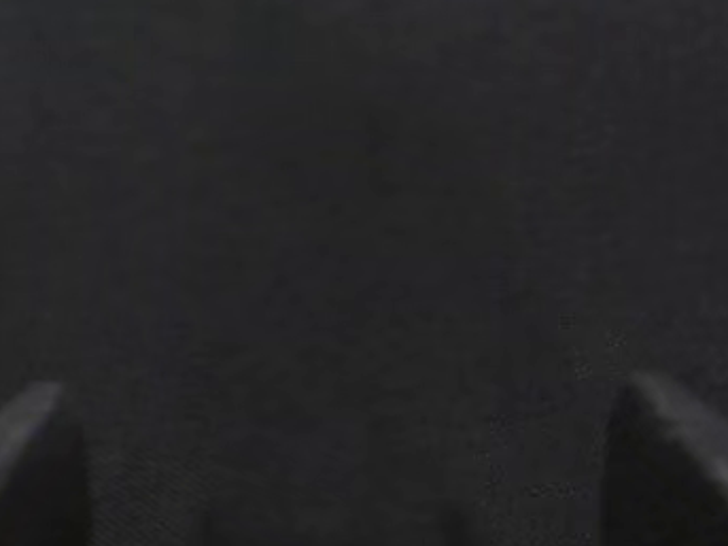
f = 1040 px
Depth to the spot at (692, 111), please. Round it. Write numbers in words.

Forty-two centimetres.

Please compute the straight-line distance between the spot at (705, 113) and the spot at (213, 149). Round it. Write numbers in words.

Twenty centimetres.

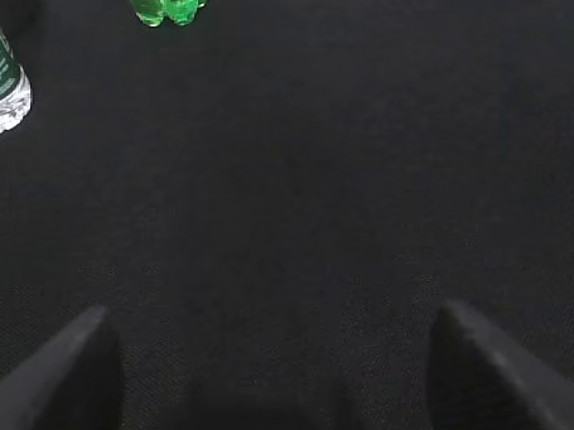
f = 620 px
Depth to the spot at (539, 97), please. Round it. Write numbers in words.

Forty-four centimetres.

Please compute the straight-line distance between the spot at (562, 56) and the spot at (220, 124). Round it. Write numbers in words.

Twenty-six centimetres.

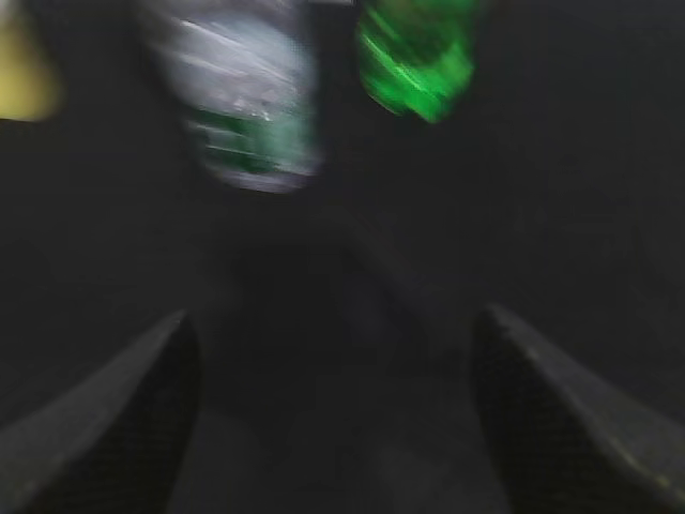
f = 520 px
Depth to the spot at (335, 390), please. Round it. Write numbers in words.

Thirty-one centimetres.

Please compute the straight-line distance between the spot at (448, 194) and the spot at (640, 81). Round it. Write numbers in words.

Eighteen centimetres.

